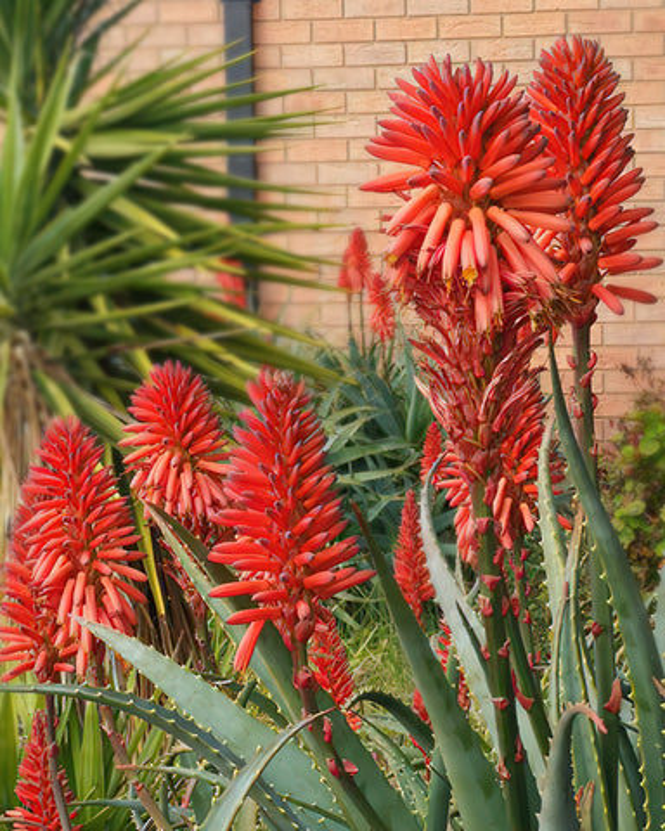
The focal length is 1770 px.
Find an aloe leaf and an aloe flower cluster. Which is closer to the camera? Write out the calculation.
Aloe leaf: at (456, 617), depth ≈ 151.8 cm
Aloe flower cluster: at (283, 520), depth ≈ 135.9 cm
Comparison: 135.9 < 151.8
Closer: aloe flower cluster
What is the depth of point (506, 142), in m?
1.41
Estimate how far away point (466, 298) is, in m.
1.42
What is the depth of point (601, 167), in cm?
162.9
